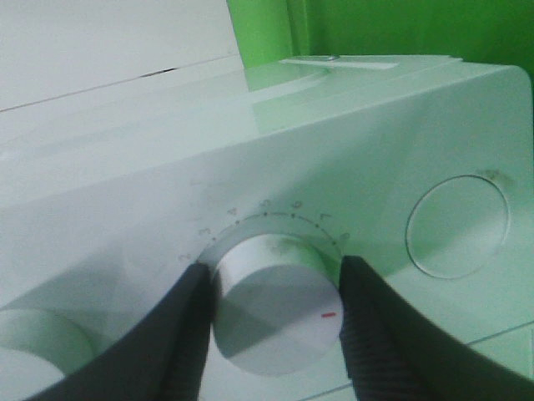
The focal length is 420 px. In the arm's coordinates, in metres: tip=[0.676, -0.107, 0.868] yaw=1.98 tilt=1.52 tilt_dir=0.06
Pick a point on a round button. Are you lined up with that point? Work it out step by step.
Round button: pixel (457, 225)
Going straight down, the gripper lands at: (267, 293)
Gap right in the picture ≈ -0.009 m (as if seen from straight overhead; perspective puts the point's pixel right of the landing spot)
Gap up in the picture ≈ -0.008 m (as if seen from straight overhead; perspective puts the point's pixel above the landing spot)
Picture right, in the arm's axes = (cos(yaw), sin(yaw)) = (cos(1.98), sin(1.98)) = (-0.398, 0.917)
Picture up, in the arm's axes = (-sin(yaw), cos(yaw)) = (-0.917, -0.398)
Move = gap right × picture right + gap up × picture up = -0.009 × (-0.398, 0.917) + (-0.008) × (-0.917, -0.398) = (0.011, -0.005) m
New position = tip + move = (0.676, -0.107) + (0.011, -0.005) = (0.687, -0.112) m
Distance to move = √(0.011² + (-0.005)²) = 0.012 m
Lined up (within 0.02 m)? 0.012 < 0.02, so yes
